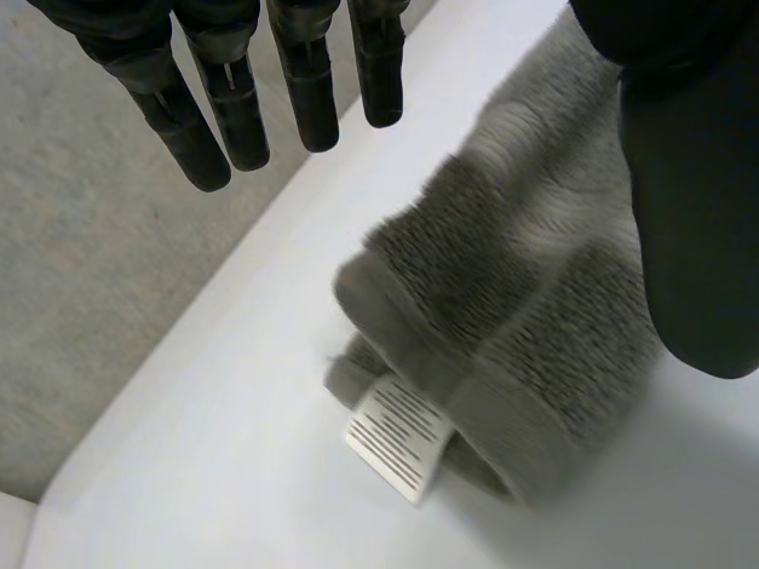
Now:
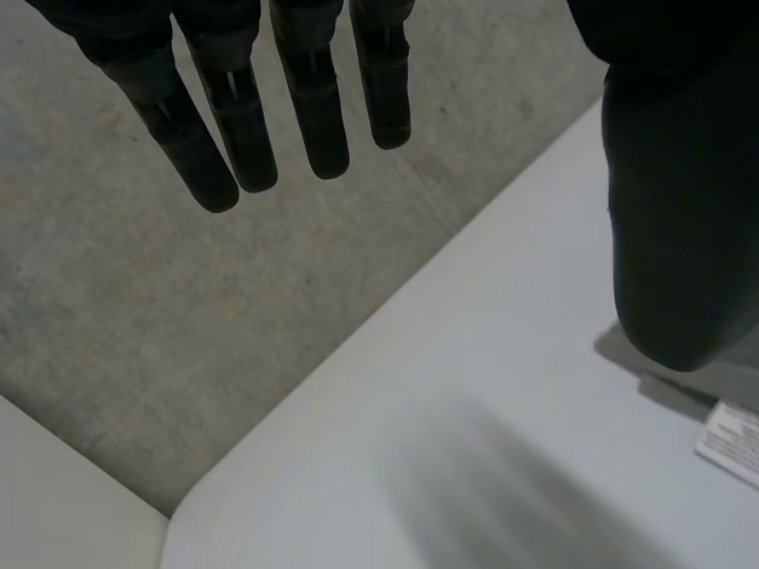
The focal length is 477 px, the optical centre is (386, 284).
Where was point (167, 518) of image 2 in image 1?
[35, 504]
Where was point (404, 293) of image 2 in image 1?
[269, 215]
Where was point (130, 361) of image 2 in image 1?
out of view
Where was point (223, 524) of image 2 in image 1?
[88, 493]
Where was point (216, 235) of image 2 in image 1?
[24, 172]
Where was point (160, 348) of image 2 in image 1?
out of view
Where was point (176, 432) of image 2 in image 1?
[26, 409]
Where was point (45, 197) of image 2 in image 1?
out of view
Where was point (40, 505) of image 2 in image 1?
out of view
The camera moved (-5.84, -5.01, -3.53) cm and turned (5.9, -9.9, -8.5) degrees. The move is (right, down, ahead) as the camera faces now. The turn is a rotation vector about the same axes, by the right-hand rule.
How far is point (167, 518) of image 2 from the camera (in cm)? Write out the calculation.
Same point in image 1: (35, 504)
Lens distortion: small
Without the rotation = (35, 504) rotated by (-5.9, 9.9, 8.5) degrees = (107, 492)
Disparity in x = 107 - 167 = -60 px
Pixels from centre = 107 - 386 = -279 px
Depth = (focal length × move right - pixels from centre × move ahead) / disparity = (477 × (-5.84) - (-279) × (-3.53)) / (-60) = (-2785.68 - 984.87) / (-60) = -3770.55 / (-60) = 62.8 cm
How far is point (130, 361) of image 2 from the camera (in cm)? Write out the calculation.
Same point in image 1: out of view, so can't triangulate
Depth by eye ≈ 60.4 cm
